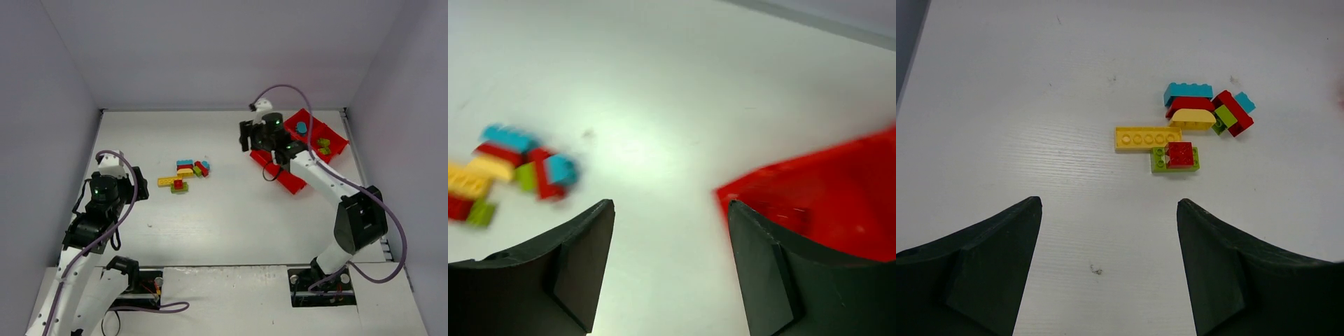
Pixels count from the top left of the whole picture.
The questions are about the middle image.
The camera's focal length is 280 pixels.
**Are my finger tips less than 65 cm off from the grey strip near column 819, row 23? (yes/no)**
yes

